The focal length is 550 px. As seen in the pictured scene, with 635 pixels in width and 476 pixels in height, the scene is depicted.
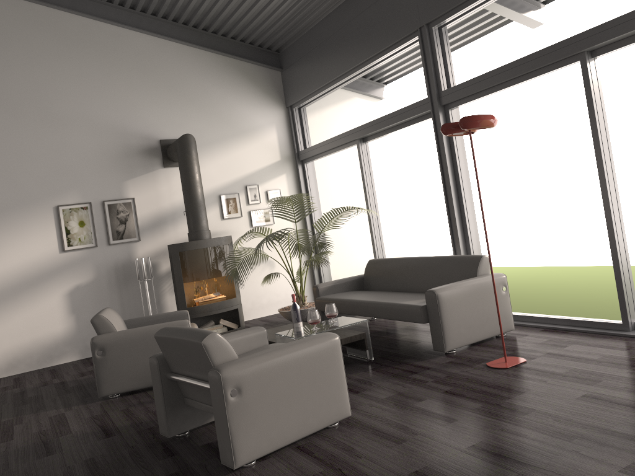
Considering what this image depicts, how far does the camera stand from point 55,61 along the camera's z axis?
22.8 feet

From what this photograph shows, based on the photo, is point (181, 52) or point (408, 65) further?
point (408, 65)

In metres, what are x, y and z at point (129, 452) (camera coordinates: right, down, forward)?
(-1.14, 1.43, 3.33)

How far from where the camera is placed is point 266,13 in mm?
7251

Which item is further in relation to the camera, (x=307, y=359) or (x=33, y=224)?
(x=33, y=224)

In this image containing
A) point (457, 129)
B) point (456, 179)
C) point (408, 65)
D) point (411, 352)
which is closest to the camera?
point (457, 129)

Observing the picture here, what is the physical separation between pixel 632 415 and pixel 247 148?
629cm

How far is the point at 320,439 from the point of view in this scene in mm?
3080

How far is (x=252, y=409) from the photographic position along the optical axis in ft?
9.38

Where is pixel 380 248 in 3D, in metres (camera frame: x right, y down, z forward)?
(0.81, 0.41, 7.09)

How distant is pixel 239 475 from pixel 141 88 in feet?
19.4

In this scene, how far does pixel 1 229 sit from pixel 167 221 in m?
1.96

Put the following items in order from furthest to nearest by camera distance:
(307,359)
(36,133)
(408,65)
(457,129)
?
(408,65)
(36,133)
(457,129)
(307,359)

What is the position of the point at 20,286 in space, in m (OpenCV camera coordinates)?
(-3.54, 0.82, 6.54)

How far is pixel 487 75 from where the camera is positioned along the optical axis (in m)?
5.08

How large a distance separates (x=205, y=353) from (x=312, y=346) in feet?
2.03

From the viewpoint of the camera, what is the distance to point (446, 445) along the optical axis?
108 inches

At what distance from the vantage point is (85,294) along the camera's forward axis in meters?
6.88

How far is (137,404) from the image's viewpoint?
437 centimetres

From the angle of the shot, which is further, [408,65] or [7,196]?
[408,65]

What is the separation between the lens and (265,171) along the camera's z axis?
8.22 meters

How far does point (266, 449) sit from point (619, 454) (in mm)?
1674

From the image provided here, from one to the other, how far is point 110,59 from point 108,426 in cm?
507
